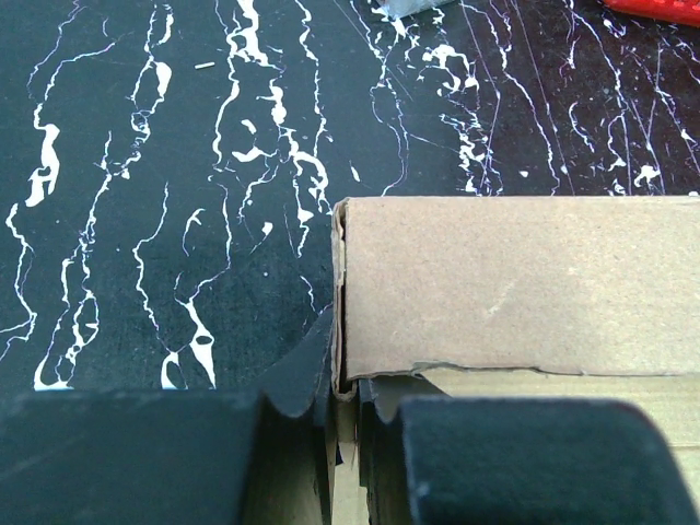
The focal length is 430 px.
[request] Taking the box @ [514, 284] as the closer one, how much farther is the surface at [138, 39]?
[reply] 169 millimetres more distance.
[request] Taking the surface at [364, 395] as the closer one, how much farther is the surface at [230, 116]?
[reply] 168 millimetres more distance.
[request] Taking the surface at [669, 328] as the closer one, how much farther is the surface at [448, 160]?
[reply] 161 millimetres more distance.
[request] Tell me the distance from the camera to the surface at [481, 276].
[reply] About 99 millimetres from the camera.
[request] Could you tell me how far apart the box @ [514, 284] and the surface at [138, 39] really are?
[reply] Around 282 millimetres.
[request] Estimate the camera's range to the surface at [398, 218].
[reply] 107 millimetres or so.
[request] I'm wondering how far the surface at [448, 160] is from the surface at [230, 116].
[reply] approx 132 millimetres
